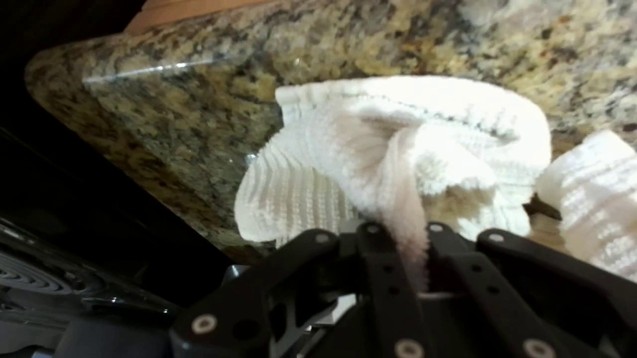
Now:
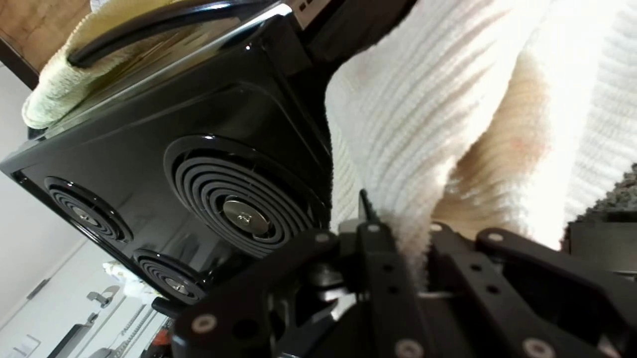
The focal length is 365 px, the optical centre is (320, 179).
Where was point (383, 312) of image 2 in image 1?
on the gripper
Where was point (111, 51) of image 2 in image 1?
out of view
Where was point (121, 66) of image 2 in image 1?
out of view
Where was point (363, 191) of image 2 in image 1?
moved
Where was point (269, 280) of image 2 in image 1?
on the gripper
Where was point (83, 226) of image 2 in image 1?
out of view
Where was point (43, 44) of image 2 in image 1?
out of view
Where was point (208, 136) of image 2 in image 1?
out of view
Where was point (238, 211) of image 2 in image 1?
out of view
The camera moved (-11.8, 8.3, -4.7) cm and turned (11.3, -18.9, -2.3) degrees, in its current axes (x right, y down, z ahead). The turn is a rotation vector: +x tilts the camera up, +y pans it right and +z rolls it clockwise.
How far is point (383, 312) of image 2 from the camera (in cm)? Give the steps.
Same point in image 1: it moves with the camera, so can't triangulate
Depth by eye ≈ 8.0 cm
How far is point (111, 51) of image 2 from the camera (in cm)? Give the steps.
Same point in image 1: out of view, so can't triangulate
Depth by eye ≈ 46.2 cm
